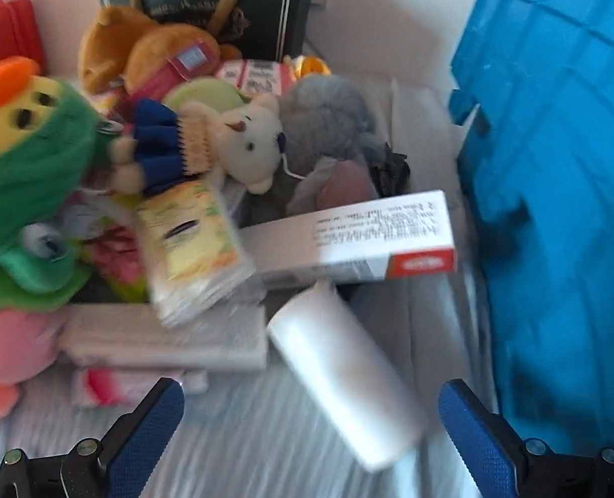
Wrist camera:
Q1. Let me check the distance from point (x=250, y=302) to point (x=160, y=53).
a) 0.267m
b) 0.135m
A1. a)

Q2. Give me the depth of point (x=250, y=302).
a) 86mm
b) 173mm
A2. b)

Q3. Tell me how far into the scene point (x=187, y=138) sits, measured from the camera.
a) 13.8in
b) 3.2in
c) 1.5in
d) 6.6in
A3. d)

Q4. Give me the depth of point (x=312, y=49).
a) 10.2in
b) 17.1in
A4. b)

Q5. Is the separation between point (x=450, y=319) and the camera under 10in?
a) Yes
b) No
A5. a)

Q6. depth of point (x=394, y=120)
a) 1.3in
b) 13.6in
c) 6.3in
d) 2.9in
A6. b)

